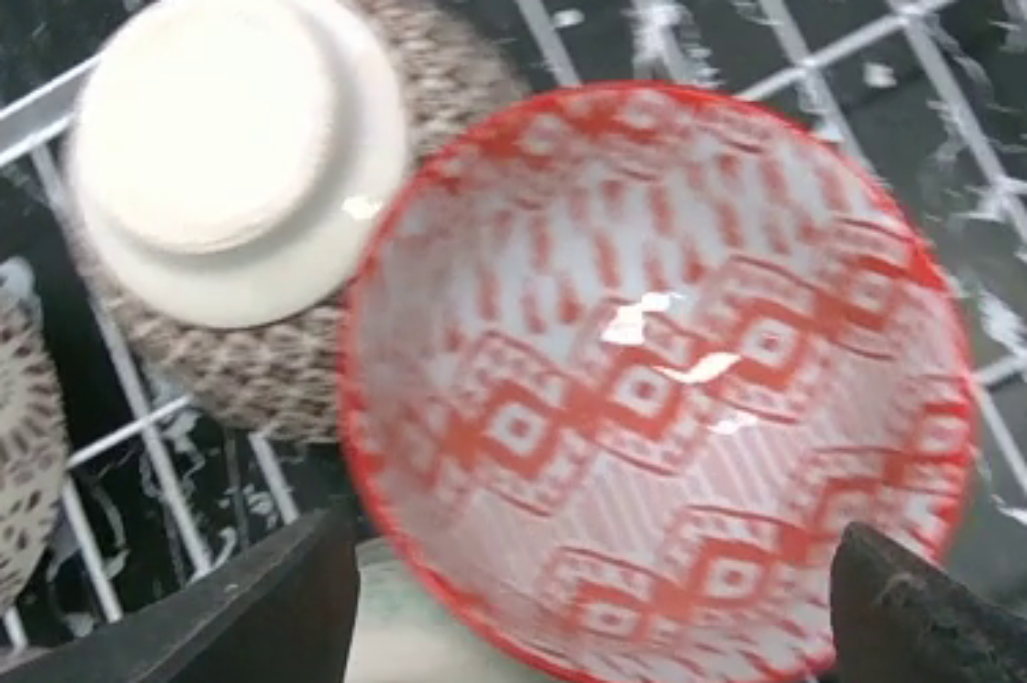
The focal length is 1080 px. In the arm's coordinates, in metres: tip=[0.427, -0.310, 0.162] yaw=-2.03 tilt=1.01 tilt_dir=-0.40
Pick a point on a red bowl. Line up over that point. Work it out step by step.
Red bowl: at (654, 345)
Spot straight below the gripper: (633, 556)
Offset right in the picture ≈ 0.003 m
Offset up in the picture ≈ 0.047 m
Picture right, in the arm's axes = (cos(yaw), sin(yaw)) = (cos(-2.03), sin(-2.03)) = (-0.443, -0.896)
Picture up, in the arm's axes = (-sin(yaw), cos(yaw)) = (0.896, -0.443)
Move = offset right × picture right + offset up × picture up = 0.003 × (-0.443, -0.896) + 0.047 × (0.896, -0.443) = (0.041, -0.024) m
Goal = tip + move = (0.427, -0.310) + (0.041, -0.024) = (0.468, -0.334) m
Length of the move = √(0.041² + (-0.024)²) = 0.048 m
Already lined up (within 0.02 m)? 0.048 ≥ 0.02, so no
